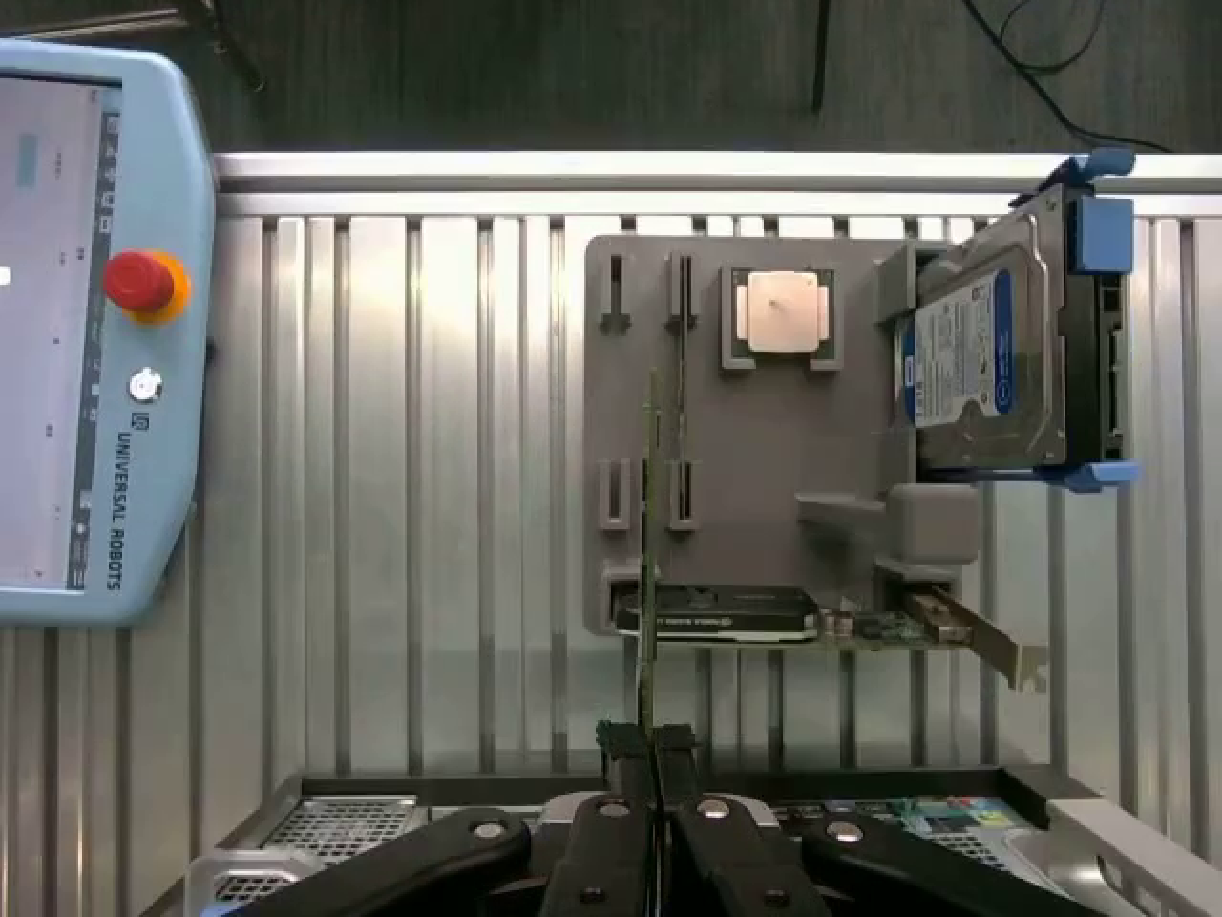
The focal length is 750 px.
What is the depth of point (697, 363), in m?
0.410
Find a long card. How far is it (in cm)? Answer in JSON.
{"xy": [764, 616], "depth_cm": 33.6}
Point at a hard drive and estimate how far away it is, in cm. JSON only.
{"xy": [984, 365], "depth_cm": 31.5}
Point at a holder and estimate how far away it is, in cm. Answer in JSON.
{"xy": [764, 478], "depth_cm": 41.0}
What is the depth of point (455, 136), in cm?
126.0
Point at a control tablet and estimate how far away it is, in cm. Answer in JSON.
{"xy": [77, 325], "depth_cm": 38.0}
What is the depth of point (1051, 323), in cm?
27.1
